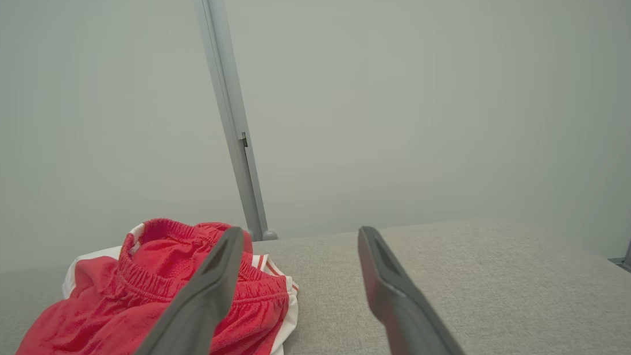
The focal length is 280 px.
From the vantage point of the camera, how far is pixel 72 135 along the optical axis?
664 mm

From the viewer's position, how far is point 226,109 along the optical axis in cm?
66.6

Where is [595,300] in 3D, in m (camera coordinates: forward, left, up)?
(0.257, -0.259, -0.113)

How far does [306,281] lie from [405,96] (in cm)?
48.6

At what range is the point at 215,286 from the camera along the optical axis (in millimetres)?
75

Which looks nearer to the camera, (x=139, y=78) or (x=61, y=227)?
(x=139, y=78)

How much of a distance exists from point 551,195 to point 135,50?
1018mm

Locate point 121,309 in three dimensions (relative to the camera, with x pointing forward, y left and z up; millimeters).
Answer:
(188, 143, -96)

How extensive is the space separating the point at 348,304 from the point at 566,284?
22.0 cm

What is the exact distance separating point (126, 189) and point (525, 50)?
3.167ft

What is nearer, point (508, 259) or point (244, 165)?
point (508, 259)

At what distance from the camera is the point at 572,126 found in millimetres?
658

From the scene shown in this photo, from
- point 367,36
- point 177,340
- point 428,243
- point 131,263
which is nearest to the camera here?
point 177,340

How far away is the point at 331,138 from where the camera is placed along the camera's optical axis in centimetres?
67.0

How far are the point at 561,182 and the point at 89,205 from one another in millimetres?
1190

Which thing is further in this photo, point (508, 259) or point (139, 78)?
point (139, 78)

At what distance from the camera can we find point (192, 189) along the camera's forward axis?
2.334 feet

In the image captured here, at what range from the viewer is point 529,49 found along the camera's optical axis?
617 mm

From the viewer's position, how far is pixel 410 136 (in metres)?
0.668

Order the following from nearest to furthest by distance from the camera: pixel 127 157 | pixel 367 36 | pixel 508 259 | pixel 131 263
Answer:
pixel 131 263, pixel 508 259, pixel 367 36, pixel 127 157

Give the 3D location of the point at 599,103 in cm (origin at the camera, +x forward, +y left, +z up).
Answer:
(64.4, -61.0, 15.8)

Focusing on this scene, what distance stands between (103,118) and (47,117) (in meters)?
0.145

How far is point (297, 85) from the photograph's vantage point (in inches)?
25.19
